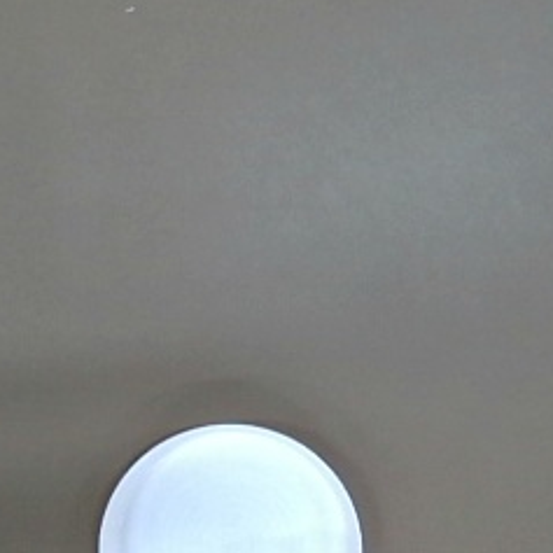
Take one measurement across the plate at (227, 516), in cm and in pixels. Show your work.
Physical span ~ 18.5 cm
Edges: (99, 551), (360, 551)
Span in pixels = 360 - 99 = 261 px
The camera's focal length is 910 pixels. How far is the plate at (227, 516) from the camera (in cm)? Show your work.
Distance = focal length * physical span / span in pixels = 910 * 18.5 / 261 = 64.5 cm
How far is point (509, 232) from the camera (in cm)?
63.1
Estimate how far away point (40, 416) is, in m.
0.637
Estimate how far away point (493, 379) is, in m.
0.640
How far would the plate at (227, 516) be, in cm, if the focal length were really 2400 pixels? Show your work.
Distance = focal length * physical span / span in pixels = 2400 * 18.5 / 261 = 170.1 cm
